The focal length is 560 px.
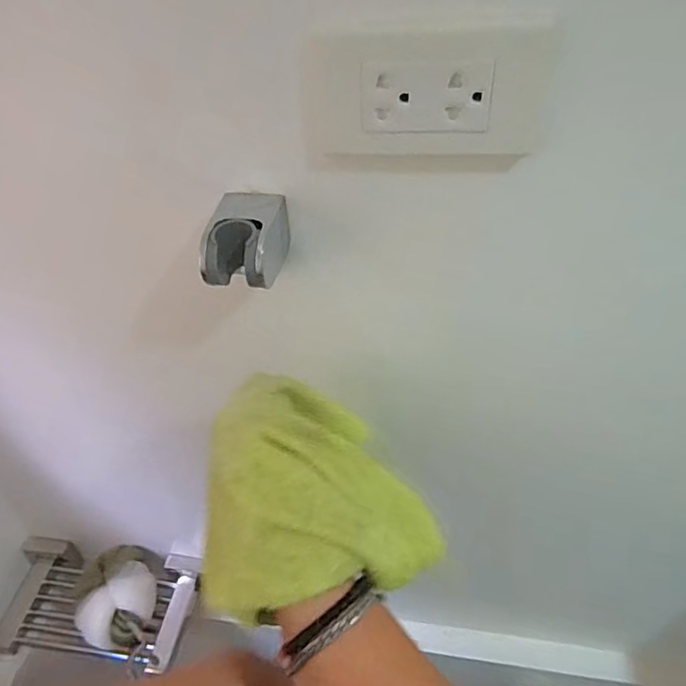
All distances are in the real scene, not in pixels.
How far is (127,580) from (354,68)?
650 mm

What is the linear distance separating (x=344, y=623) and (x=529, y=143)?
275mm

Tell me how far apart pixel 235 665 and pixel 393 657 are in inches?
5.70

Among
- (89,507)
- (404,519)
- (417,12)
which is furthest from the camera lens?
(89,507)

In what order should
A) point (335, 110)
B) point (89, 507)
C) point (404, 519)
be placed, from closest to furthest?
point (335, 110) → point (404, 519) → point (89, 507)

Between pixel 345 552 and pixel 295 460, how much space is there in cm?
5.4

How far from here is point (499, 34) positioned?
0.278 m

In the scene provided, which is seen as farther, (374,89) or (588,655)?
(588,655)

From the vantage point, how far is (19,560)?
0.725 metres

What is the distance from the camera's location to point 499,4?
27.0cm

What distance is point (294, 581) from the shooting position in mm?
281

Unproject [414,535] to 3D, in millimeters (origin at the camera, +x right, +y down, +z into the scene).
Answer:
(48, 131, 386)

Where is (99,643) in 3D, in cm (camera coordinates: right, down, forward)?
(-28.9, 35.7, 67.0)

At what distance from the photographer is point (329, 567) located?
0.288 m

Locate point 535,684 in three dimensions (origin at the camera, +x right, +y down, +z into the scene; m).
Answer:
(0.260, 0.461, 0.772)

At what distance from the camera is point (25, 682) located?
746mm

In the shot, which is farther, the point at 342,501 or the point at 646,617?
the point at 646,617

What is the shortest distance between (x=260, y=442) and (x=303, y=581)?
0.236 feet

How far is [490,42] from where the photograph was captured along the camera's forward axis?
0.923 feet

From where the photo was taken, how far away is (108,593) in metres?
0.685

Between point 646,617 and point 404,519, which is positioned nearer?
point 404,519

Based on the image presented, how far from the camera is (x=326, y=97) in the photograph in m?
0.310

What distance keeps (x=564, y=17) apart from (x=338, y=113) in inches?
4.80
